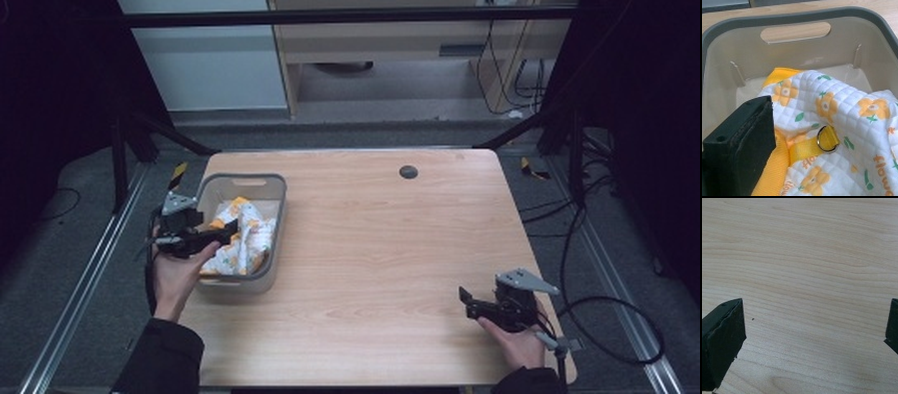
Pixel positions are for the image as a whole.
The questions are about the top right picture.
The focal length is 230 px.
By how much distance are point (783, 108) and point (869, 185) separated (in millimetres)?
117

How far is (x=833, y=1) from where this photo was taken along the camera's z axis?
0.426 m

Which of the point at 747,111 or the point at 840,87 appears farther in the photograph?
the point at 840,87

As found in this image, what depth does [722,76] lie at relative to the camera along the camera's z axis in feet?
0.864

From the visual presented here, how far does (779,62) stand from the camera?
0.987ft

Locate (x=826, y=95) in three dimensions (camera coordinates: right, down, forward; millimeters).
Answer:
(24, -2, 201)

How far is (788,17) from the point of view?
252 millimetres

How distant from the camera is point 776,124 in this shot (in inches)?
9.10

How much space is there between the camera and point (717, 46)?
251mm

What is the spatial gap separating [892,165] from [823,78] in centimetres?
11.0

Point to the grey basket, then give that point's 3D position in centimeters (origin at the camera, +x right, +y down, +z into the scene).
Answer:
[896,49], at (9.9, -5.0, 22.0)

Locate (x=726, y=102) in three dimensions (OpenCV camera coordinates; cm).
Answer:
(-7.8, 0.5, 25.8)

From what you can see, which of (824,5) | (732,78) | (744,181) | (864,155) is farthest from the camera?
(824,5)

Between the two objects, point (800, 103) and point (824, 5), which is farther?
point (824, 5)

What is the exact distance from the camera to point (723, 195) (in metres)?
0.071

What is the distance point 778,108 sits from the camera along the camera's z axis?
0.245 metres

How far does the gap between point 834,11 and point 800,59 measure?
76 mm

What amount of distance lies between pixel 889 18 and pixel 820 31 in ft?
0.434
